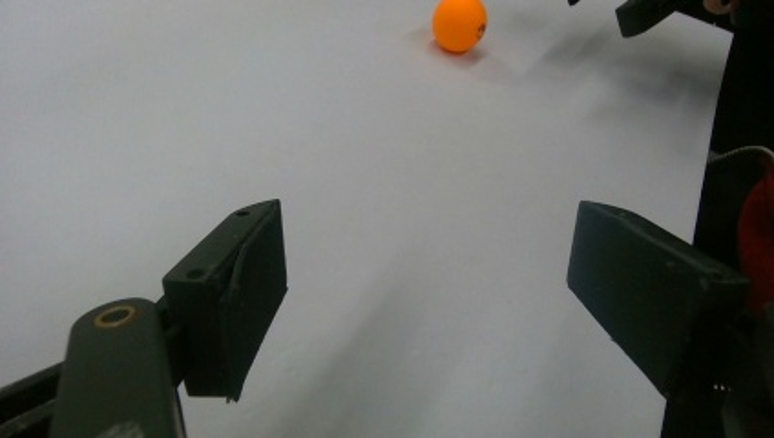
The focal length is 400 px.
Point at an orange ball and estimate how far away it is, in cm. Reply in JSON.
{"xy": [453, 35], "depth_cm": 28.6}
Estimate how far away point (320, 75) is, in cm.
26.0
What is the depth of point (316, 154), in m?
0.214
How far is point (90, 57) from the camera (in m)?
0.240
